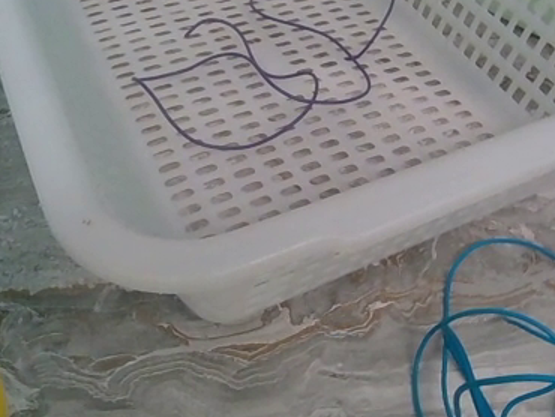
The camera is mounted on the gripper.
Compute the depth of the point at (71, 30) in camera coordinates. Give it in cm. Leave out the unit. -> 34.6
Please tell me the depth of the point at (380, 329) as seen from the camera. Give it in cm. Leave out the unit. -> 24.5
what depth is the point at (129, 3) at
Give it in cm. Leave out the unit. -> 37.1
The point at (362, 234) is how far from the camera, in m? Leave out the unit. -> 0.148
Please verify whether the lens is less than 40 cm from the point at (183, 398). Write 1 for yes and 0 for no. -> 1
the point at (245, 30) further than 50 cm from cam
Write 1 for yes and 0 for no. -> 0
